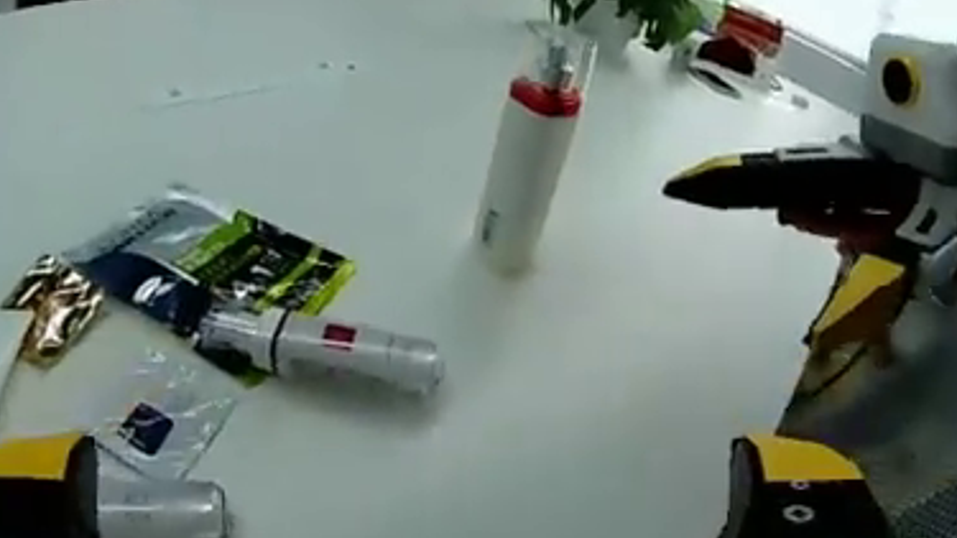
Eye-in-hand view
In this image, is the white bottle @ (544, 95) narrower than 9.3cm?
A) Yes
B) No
A
